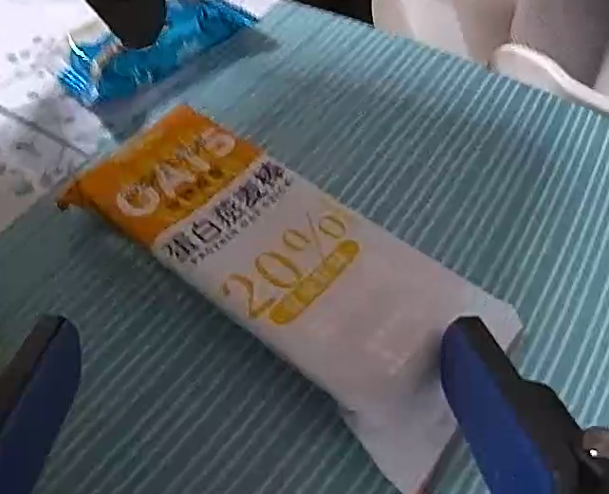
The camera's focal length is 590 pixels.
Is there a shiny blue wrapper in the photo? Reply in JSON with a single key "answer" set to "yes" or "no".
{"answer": "yes"}
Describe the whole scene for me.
A snack bar in a wrapper lies on a ridged, teal-coloured surface, with dark blue and black gripper fingers at the lower left and right. A shiny blue packet sits near the top left beside a white patterned area. Some pale objects are partly visible at the top right.
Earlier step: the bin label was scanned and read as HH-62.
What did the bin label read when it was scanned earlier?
HH-62
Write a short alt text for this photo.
A packaged oat bar lies on a ridged blue-green surface between the jaws of a gripper.
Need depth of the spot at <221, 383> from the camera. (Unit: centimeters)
15.3 cm.
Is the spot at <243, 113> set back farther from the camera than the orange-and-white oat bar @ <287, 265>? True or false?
True.
